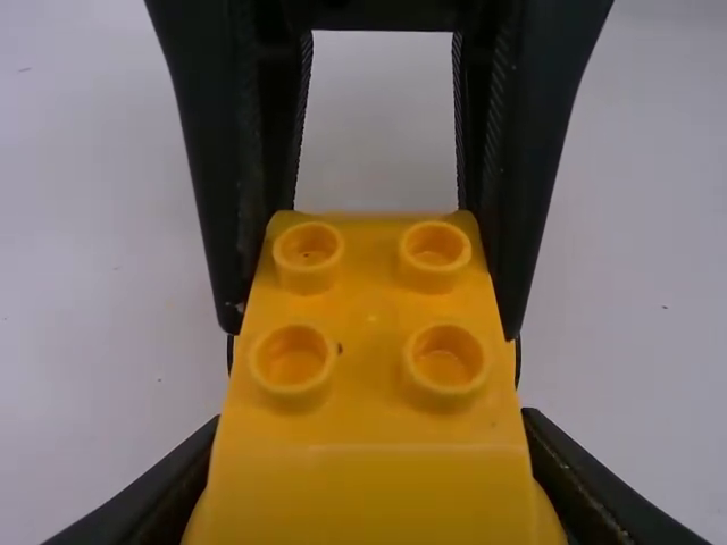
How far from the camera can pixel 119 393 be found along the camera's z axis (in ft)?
0.37

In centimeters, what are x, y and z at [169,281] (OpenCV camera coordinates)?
(-6.3, 0.1, 13.7)

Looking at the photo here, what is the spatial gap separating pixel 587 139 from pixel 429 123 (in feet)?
0.22

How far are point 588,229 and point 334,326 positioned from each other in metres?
0.13

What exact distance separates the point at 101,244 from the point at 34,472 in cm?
7.4

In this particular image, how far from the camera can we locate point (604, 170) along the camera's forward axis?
174 mm

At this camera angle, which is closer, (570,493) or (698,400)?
(570,493)

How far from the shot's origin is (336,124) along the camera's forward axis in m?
0.19

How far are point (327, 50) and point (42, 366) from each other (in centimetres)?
20.3

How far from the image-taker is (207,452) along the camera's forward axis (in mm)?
68

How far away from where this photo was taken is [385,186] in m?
0.17

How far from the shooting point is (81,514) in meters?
0.10

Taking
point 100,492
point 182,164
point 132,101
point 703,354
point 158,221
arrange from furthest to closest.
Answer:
point 132,101 → point 182,164 → point 158,221 → point 703,354 → point 100,492

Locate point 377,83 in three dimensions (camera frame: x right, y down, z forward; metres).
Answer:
(0.002, -0.095, 0.218)

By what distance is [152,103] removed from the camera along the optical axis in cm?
20.4

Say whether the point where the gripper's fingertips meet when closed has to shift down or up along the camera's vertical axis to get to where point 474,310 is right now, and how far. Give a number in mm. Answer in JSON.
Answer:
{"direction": "up", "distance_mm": 30}

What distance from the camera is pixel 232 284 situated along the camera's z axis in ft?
0.21

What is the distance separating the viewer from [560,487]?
6.1 cm

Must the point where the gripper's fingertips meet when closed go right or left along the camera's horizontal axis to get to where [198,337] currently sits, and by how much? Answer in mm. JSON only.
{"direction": "left", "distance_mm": 50}

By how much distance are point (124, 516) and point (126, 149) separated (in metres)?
0.17

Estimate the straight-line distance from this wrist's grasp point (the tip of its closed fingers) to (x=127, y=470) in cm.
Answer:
5.8

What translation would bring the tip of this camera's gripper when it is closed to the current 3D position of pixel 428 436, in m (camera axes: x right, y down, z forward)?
(0.005, -0.017, -0.047)

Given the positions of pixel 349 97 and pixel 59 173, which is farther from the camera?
pixel 349 97

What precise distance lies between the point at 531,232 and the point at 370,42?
8.85 inches

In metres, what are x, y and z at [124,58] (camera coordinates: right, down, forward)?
(-0.133, -0.117, 0.234)

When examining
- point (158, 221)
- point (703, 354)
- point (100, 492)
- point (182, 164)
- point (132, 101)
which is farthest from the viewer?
point (132, 101)

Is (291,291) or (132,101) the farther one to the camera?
(132,101)
